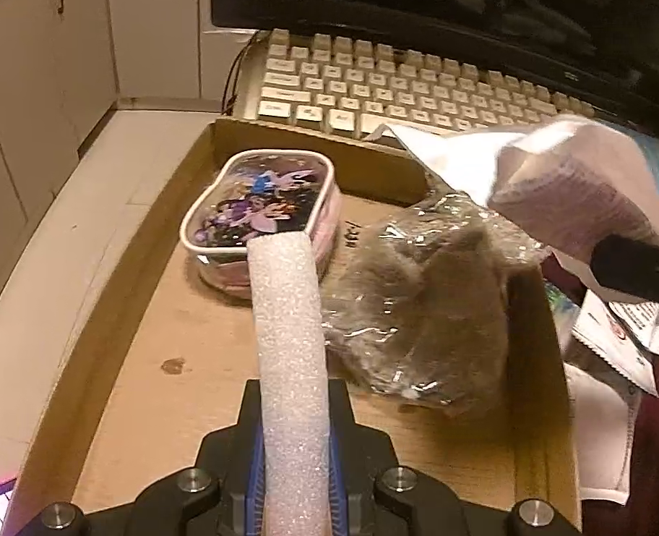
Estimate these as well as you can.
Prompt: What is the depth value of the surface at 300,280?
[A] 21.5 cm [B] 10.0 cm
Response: [B]

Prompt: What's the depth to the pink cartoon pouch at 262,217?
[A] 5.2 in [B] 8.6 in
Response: [B]

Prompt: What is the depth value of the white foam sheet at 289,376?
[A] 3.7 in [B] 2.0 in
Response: [A]

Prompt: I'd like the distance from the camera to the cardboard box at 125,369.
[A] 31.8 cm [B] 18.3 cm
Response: [B]

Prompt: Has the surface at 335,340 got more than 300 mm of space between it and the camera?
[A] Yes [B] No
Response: [B]

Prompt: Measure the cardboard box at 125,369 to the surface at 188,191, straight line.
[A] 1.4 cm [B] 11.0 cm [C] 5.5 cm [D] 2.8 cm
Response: [B]

